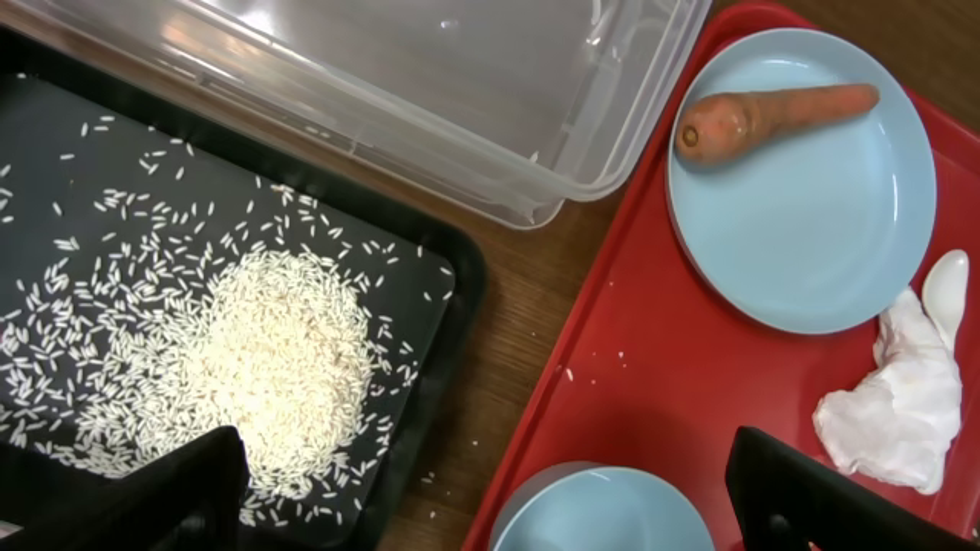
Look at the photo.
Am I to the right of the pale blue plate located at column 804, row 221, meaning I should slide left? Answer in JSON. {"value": false}
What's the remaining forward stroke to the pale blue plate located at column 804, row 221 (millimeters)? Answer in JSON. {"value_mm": 228}
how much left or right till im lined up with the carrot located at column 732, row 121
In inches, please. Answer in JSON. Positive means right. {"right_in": 5.2}
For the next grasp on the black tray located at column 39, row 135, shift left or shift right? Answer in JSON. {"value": "left"}
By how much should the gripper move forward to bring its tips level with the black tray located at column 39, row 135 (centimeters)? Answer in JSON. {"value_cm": 17.6}
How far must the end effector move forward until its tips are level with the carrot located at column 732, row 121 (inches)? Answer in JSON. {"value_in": 8.2}
